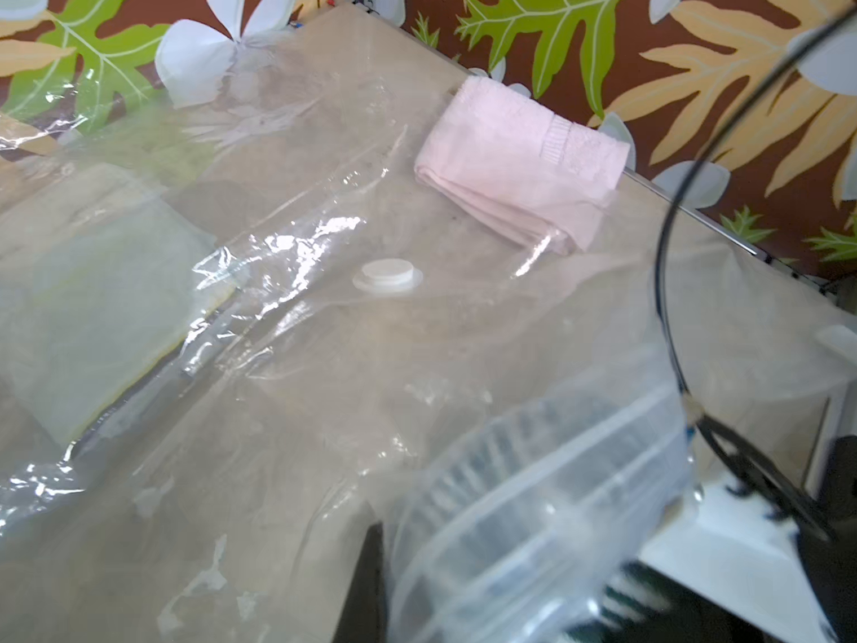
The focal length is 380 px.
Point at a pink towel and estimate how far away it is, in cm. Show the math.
Pixel: (524, 167)
Edges: (435, 127), (604, 208)
Size in pixels = √((604 − 435)² + (208 − 127)²) = 187 px
Real size ≈ 19.0 cm
Depth = focal length × real size ÷ size in pixels = 380 × 19.0 ÷ 187 = 38.6 cm
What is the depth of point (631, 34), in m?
0.421
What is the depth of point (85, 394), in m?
0.274
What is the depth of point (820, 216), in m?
0.410
